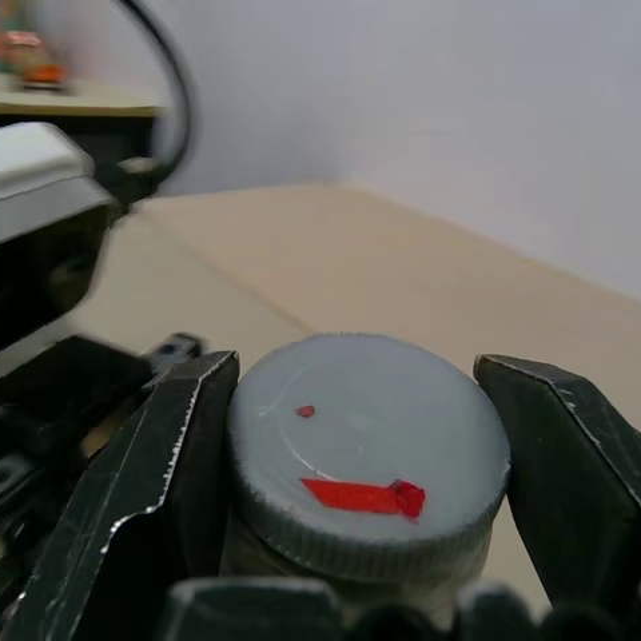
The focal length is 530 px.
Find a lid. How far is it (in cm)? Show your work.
Position in the image: (369, 446)
Opposite edges: (229, 428), (498, 507)
Size in the image = sqrt((498 - 229)^2 + (507 - 428)^2) = 280 px
Real size ≈ 4.2 cm
Depth = focal length * real size / size in the image = 530 * 4.2 / 280 = 8.0 cm
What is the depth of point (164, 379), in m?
0.080
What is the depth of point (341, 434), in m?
0.082
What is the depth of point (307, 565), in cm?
7.1
